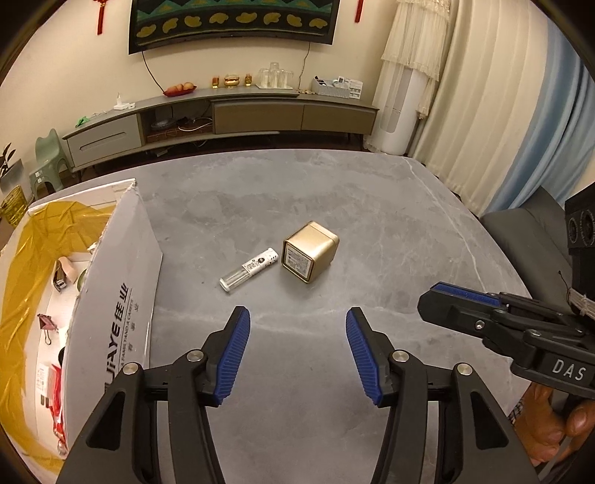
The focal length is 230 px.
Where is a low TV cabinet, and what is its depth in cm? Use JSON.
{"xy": [223, 112], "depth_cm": 114.3}
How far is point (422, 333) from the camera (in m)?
0.249
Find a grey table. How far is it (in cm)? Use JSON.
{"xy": [372, 209], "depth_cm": 40.5}
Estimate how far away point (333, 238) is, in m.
0.269
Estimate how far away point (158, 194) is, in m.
0.364
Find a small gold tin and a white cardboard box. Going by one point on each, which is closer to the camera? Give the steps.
Small gold tin: pixel (311, 256), depth ≈ 24.8 cm
White cardboard box: pixel (119, 298), depth ≈ 14.8 cm
Compare the depths: 14.8 < 24.8
Answer: white cardboard box
